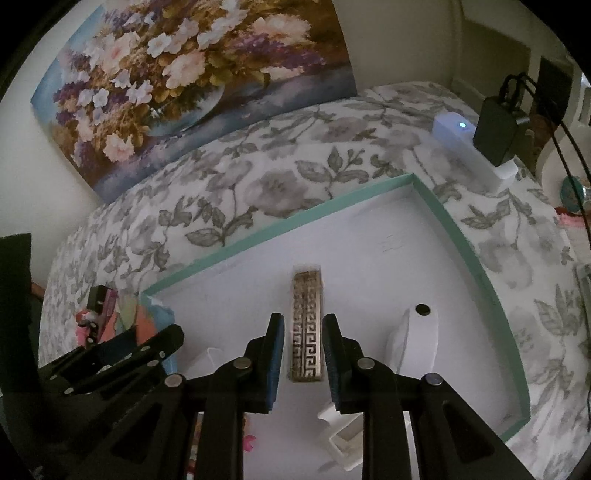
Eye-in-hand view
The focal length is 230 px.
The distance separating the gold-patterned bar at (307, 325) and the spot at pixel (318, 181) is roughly 14.8 centimetres.
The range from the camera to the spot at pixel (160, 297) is 20.8 centimetres.
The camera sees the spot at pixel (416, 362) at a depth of 9.9 centimetres.
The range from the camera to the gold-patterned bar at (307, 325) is 15.3 centimetres.
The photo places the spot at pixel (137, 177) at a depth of 35.9 centimetres.
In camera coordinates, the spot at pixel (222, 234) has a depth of 23.1 centimetres.
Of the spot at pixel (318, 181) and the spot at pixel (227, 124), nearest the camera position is the spot at pixel (318, 181).
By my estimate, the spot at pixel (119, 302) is 24.4 centimetres from the camera.
